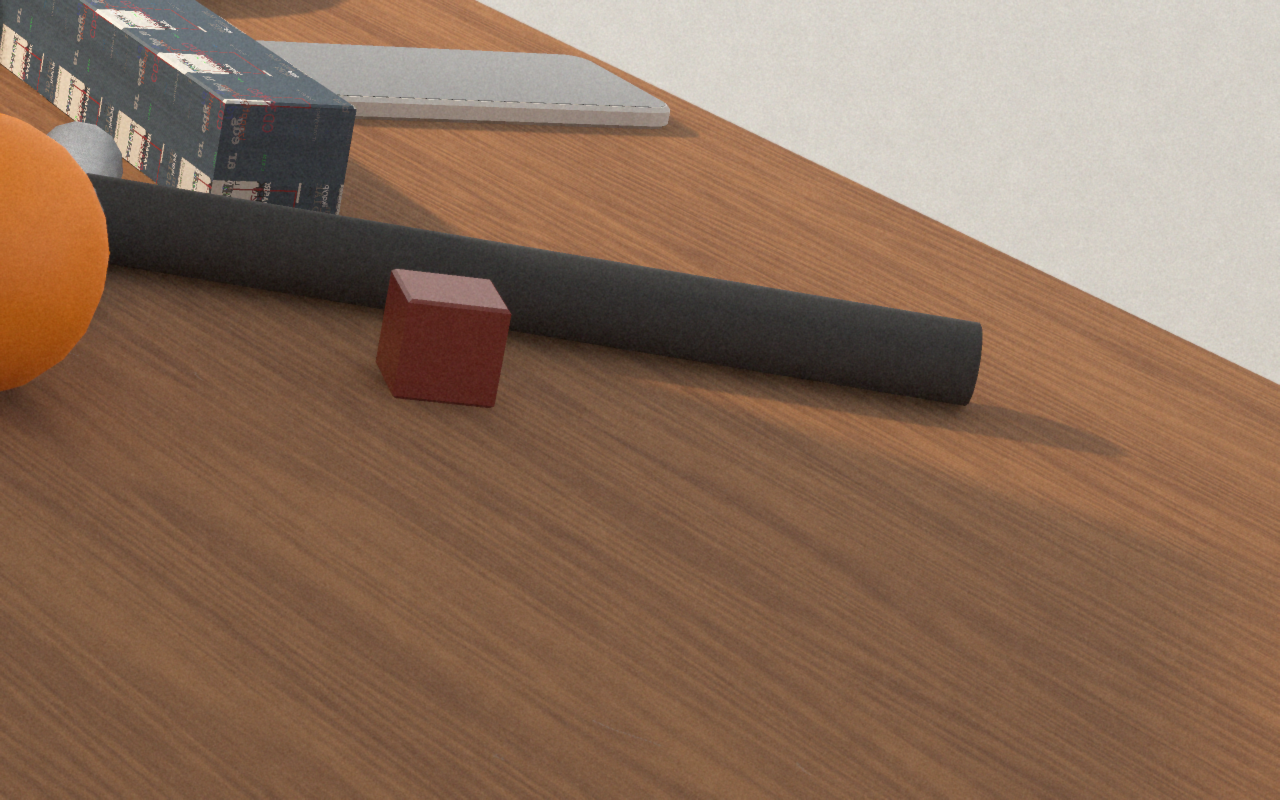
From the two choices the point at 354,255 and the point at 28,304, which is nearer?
the point at 28,304

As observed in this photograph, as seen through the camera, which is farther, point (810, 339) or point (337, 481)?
point (810, 339)

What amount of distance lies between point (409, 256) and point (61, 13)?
0.720 ft

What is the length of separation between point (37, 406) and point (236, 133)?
0.20 metres

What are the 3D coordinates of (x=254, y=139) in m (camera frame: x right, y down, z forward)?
(-0.117, -0.079, 1.251)

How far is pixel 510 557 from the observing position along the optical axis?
1.02 meters

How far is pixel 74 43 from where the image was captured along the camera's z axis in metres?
1.34

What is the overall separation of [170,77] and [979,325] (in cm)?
26.6

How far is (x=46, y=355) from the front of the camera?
1041mm

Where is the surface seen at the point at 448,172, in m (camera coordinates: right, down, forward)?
(-0.064, -0.076, 1.366)

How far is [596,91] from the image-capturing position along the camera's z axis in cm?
148.1

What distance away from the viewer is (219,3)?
1.54 m

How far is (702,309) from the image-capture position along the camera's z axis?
119.4 cm

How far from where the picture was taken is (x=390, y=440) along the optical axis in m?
1.09

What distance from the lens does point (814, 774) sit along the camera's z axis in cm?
92.1

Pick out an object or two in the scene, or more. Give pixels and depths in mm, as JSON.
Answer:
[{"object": "phone", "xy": [474, 86], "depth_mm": 1453}, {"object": "hammer", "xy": [529, 286], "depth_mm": 1189}]

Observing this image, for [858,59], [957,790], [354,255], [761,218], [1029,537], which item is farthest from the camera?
[858,59]

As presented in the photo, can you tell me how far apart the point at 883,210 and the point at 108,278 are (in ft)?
1.13
